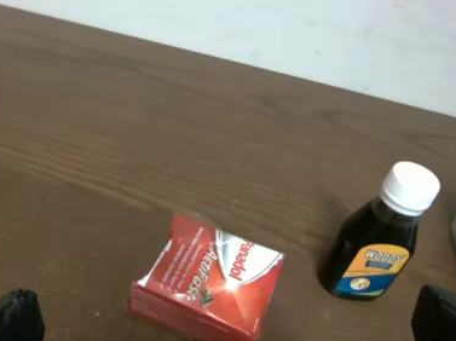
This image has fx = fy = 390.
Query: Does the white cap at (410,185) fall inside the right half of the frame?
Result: Yes.
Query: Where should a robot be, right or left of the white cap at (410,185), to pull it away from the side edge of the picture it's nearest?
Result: Left.
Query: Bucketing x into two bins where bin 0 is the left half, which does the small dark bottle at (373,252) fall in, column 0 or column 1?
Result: Column 1.
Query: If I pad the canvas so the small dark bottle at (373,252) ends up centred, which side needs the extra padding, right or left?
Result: Right.
